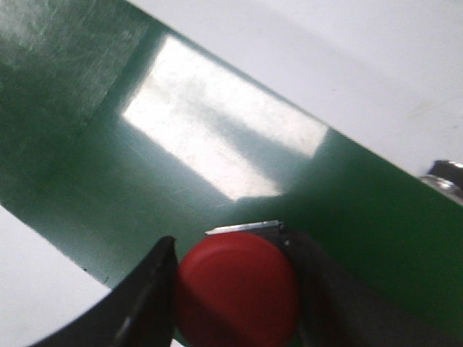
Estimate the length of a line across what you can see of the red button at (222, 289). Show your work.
Real span ≈ 3.0 cm
Endpoints: (176, 289), (298, 289)
Apparent span = 298 − 176 = 122 px
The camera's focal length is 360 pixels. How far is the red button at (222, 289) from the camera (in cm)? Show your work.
Distance = focal length × real span / apparent span = 360 × 3.0 / 122 = 8.9 cm
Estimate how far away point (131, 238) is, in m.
0.204
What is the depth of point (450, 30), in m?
0.266
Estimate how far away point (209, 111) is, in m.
0.205
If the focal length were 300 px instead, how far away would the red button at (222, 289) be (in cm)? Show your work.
Distance = focal length × real span / apparent span = 300 × 3.0 / 122 = 7.4 cm
